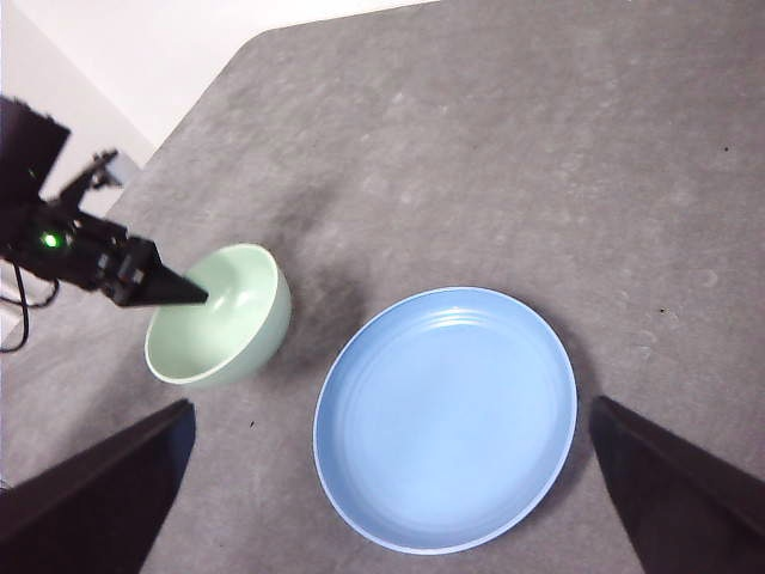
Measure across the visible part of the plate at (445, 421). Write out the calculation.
True size ~ 19.4 cm
Opposite edges: (314, 420), (574, 420)
Size in the image = 574 - 314 = 260 px
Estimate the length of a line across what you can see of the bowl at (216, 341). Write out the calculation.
True size ~ 13.3 cm
Opposite edges: (162, 381), (276, 267)
Size in the image = sqrt((276 - 162)**2 + (381 - 267)**2) = 161 px
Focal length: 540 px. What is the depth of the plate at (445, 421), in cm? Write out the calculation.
Distance = focal length * true size / size in the image = 540 * 19.4 / 260 = 40.3 cm
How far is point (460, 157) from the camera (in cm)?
57.1
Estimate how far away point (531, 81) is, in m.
0.593
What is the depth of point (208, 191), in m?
0.750
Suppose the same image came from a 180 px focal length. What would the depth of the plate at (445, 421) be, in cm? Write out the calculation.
Distance = focal length * true size / size in the image = 180 * 19.4 / 260 = 13.4 cm
